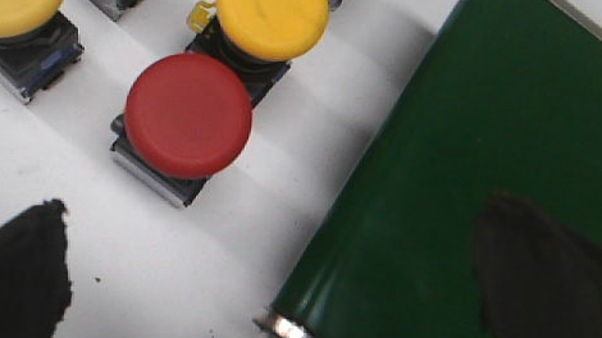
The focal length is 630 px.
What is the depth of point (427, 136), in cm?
21.2
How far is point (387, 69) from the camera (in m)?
0.293
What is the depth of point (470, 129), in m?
0.216
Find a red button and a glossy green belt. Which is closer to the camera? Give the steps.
Red button: at (188, 114), depth ≈ 18.6 cm
Glossy green belt: at (524, 104), depth ≈ 22.4 cm
Compare the depths: 18.6 < 22.4
Closer to the camera: red button
